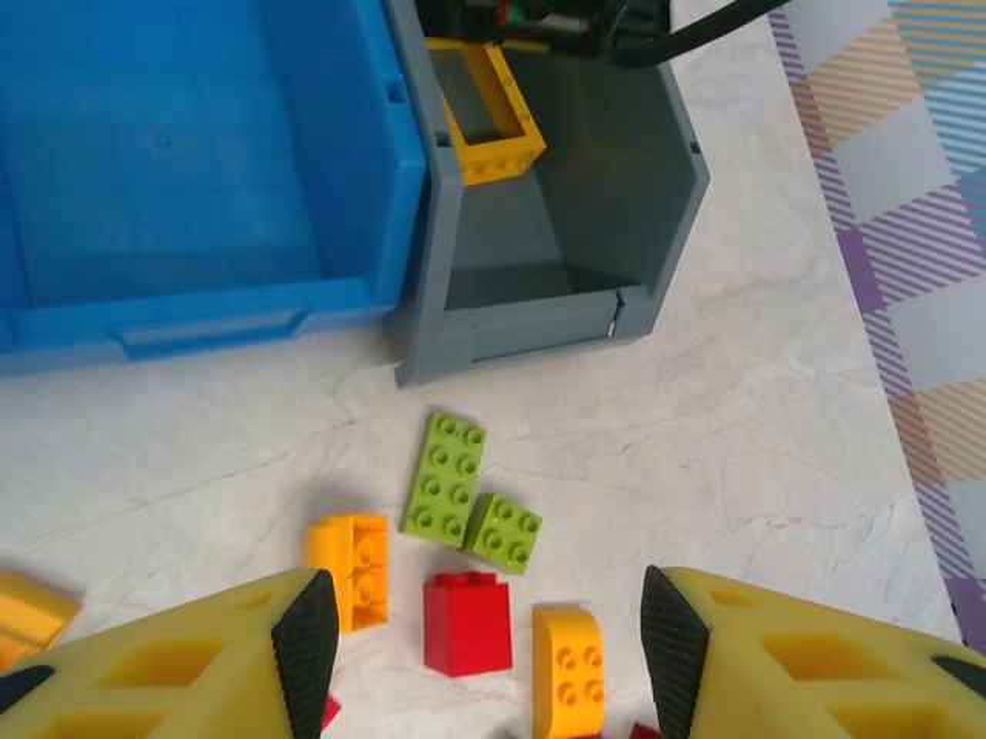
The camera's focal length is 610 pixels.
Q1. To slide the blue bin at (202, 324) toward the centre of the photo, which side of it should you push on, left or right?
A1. left

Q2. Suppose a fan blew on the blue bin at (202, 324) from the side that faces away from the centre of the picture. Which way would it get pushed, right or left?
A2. right

